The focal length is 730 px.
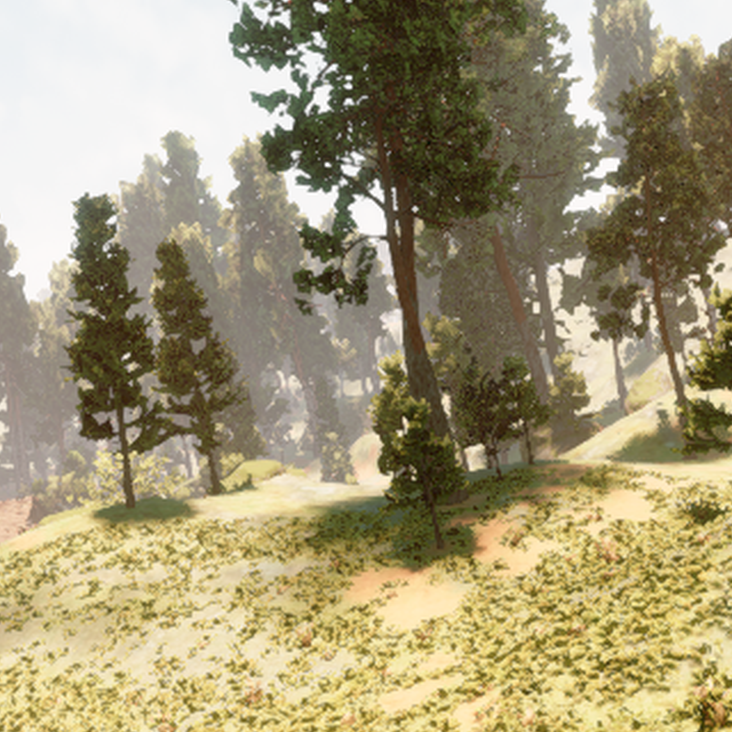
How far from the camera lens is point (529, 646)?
1762 centimetres

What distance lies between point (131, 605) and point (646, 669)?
23035mm

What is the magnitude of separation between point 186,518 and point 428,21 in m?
27.1

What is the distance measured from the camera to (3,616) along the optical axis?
104ft

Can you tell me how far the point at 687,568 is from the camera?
16838mm

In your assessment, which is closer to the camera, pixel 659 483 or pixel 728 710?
pixel 728 710

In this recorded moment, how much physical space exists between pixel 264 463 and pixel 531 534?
29570 millimetres

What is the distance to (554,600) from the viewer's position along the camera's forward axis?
67.8 feet

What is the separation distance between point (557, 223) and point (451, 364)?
73.3 feet

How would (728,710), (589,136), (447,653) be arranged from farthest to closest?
(589,136)
(447,653)
(728,710)

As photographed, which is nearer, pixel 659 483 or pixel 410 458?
pixel 410 458

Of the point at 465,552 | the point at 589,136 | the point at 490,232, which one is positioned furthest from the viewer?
the point at 589,136

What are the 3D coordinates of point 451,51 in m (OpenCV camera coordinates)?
(4.16, -14.86, 34.58)

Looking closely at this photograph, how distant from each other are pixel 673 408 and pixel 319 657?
38365mm

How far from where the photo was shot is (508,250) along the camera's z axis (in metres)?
78.4

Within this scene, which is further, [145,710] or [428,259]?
[428,259]

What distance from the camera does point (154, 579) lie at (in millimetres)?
32510

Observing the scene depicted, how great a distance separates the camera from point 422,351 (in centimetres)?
3518

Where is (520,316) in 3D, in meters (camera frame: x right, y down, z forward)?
(15.25, -4.76, 70.61)

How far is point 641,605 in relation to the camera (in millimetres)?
16272

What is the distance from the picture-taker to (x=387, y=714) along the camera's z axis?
57.2 feet

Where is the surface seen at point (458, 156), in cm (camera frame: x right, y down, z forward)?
(465, -1024, 3576)

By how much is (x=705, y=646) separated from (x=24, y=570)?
98.7 feet
